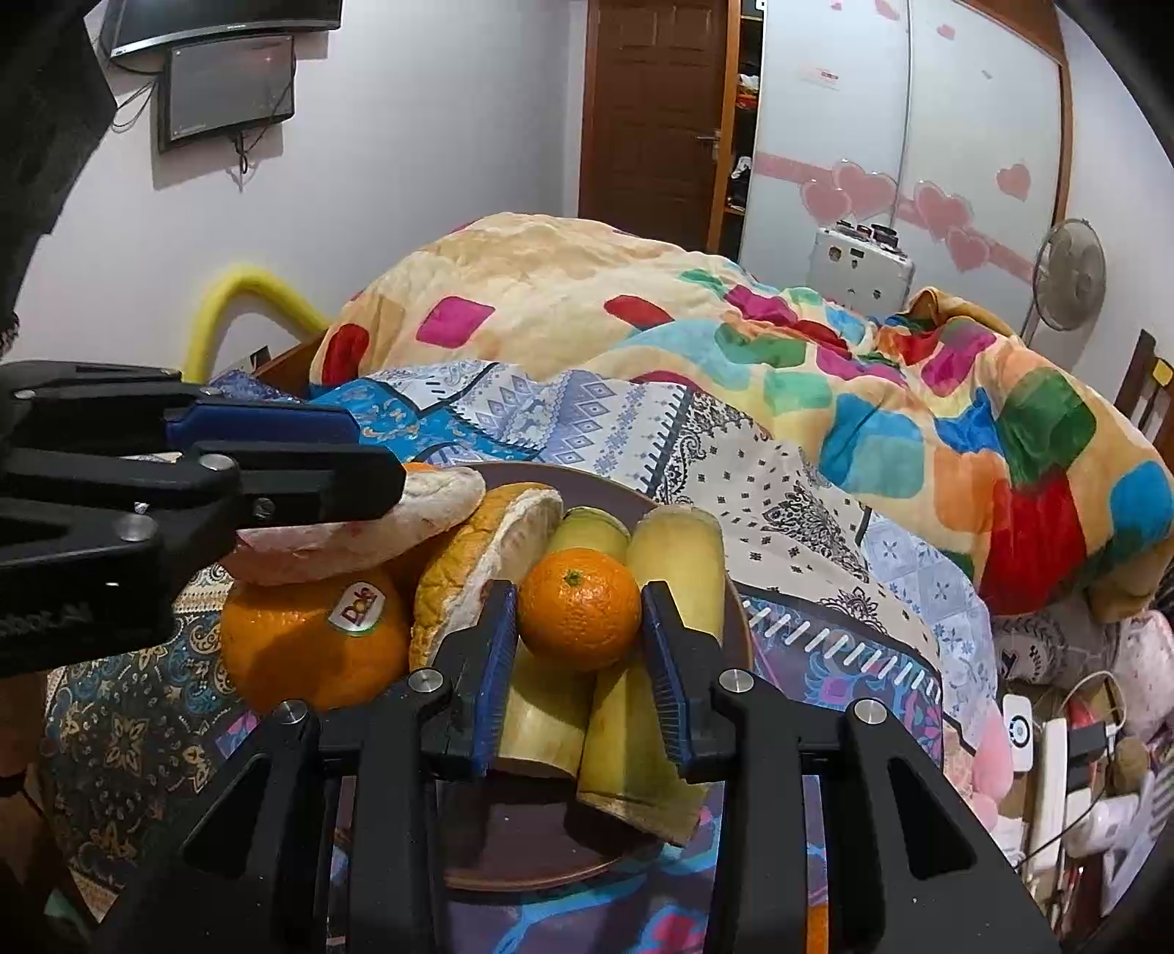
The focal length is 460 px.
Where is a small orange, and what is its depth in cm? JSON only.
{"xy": [580, 597], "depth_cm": 10.6}
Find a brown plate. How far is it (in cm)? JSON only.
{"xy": [511, 833], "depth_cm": 10.8}
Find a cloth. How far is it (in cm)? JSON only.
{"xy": [927, 412], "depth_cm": 42.6}
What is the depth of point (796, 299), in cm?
79.6
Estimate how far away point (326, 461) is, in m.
0.09
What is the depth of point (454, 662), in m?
0.09
